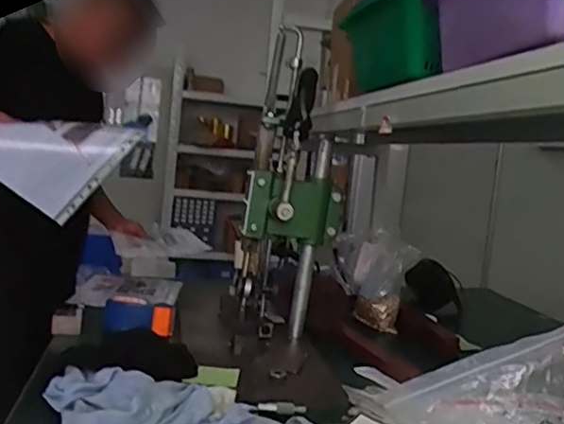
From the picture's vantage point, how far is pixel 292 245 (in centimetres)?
128.1

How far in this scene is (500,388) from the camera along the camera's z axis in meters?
0.636

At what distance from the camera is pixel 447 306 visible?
165.5 cm

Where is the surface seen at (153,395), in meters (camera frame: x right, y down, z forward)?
(-0.166, 0.236, 0.778)

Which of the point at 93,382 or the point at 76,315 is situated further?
the point at 76,315

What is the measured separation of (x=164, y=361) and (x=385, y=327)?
0.652 metres

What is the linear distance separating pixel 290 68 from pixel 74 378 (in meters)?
0.753

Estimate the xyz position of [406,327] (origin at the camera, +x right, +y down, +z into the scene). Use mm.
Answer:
(303, 282, 1465)

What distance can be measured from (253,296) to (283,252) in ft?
0.377

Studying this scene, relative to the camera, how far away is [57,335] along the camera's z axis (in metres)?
1.224

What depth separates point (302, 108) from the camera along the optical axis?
1135 mm

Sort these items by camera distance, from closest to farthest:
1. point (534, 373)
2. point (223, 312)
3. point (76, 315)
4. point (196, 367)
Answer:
point (534, 373), point (196, 367), point (76, 315), point (223, 312)

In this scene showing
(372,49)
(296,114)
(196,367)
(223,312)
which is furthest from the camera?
(223,312)

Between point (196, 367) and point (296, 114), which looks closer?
point (196, 367)

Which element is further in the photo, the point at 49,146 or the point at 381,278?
the point at 381,278

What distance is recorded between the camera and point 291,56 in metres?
1.261

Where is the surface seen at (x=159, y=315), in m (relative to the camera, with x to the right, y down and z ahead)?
(-0.248, 0.209, 1.219)

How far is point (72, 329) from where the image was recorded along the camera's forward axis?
124.6cm

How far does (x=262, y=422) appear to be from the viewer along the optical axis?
0.817 metres

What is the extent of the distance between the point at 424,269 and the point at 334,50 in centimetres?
76.5

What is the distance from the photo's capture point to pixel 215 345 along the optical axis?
1.254m

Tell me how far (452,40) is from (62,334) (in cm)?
95.6

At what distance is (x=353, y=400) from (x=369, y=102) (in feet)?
1.552
